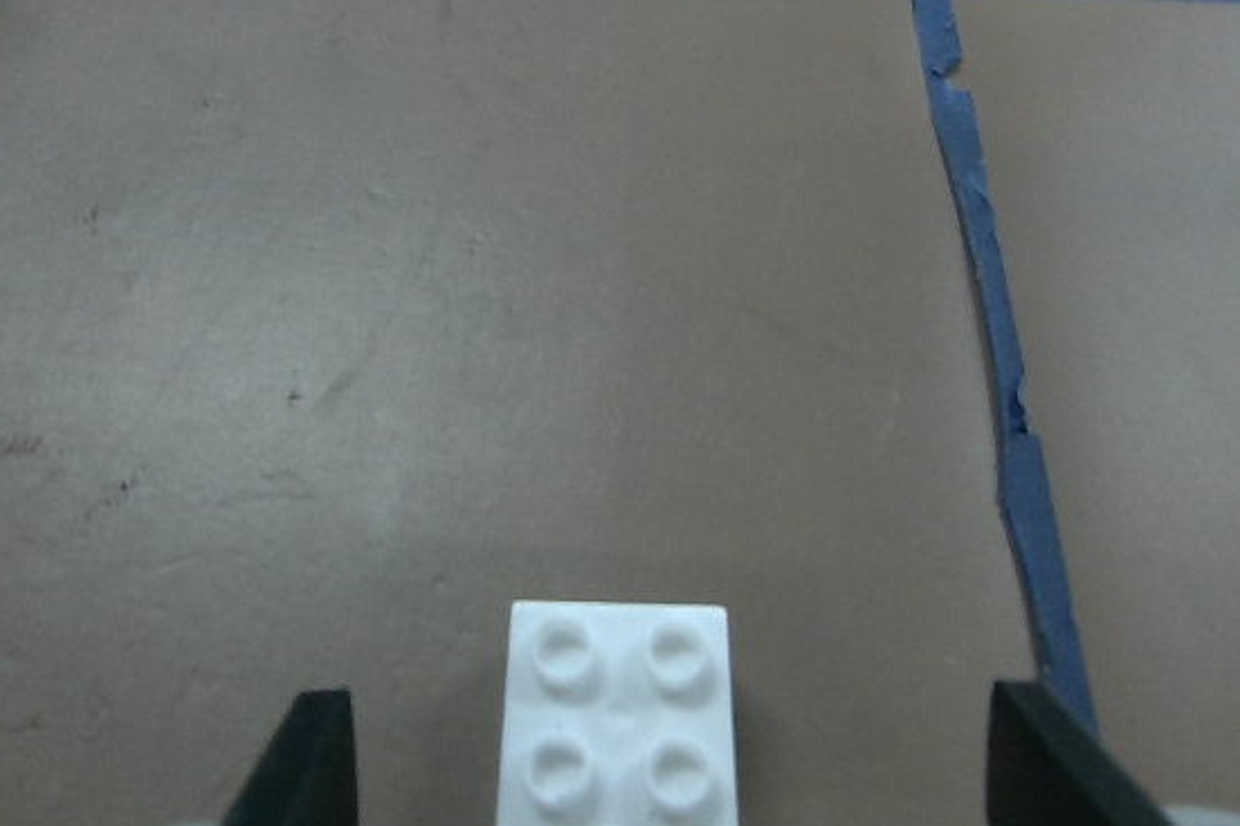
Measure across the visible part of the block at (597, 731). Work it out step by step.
Actual size: about 3.1 cm
Endpoints: (504, 729), (731, 735)
Apparent size = sqrt((731 - 504)^2 + (735 - 729)^2) = 227 px
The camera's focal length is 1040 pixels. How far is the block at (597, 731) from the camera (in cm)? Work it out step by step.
Depth = focal length * actual size / apparent size = 1040 * 3.1 / 227 = 14.2 cm
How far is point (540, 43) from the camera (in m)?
0.251
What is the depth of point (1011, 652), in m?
0.170
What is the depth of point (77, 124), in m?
0.235
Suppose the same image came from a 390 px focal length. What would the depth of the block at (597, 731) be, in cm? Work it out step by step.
Depth = focal length * actual size / apparent size = 390 * 3.1 / 227 = 5.3 cm
